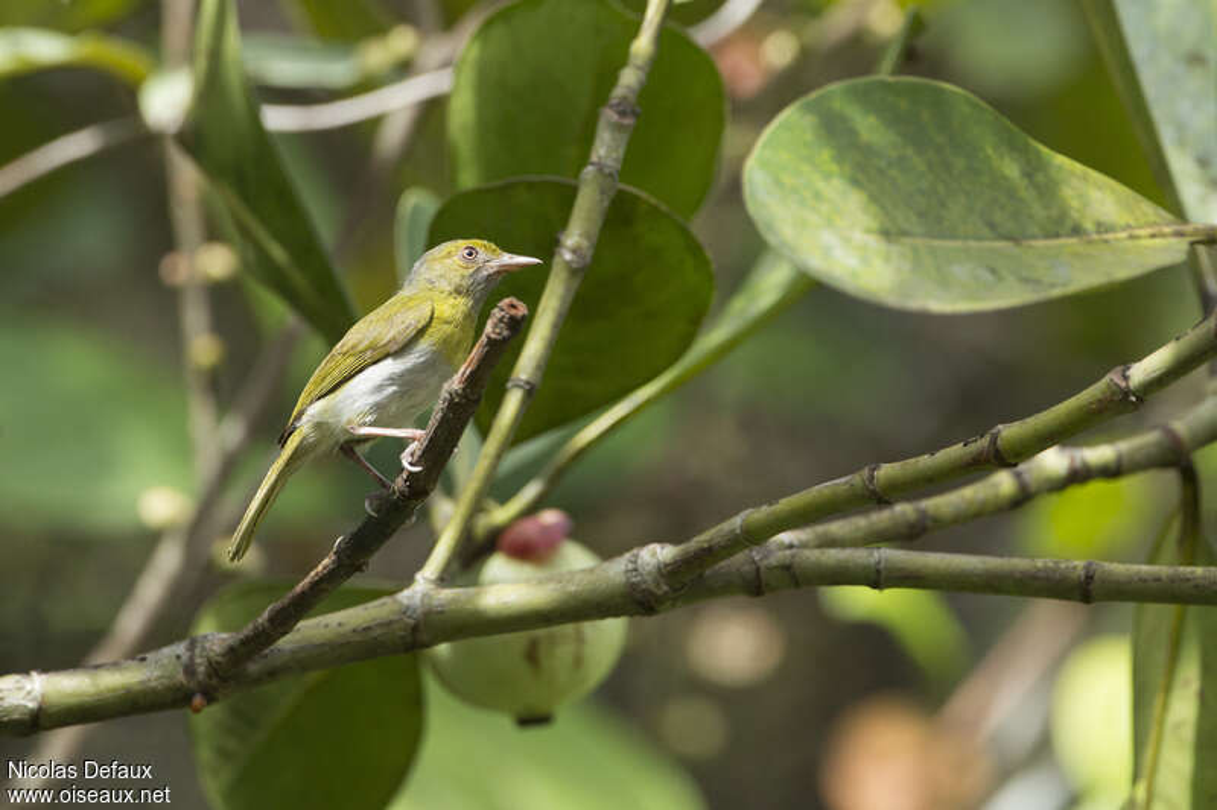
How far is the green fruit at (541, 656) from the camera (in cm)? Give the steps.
Endpoints: (582, 544), (478, 708)
True span ≈ 4.9 cm
Span in the image = √((582 − 478)² + (708 − 544)²) = 194 px
Focal length ≈ 18300 px
Distance from the camera = focal length × true span / span in the image = 18300 × 4.9 / 194 = 462.2 cm
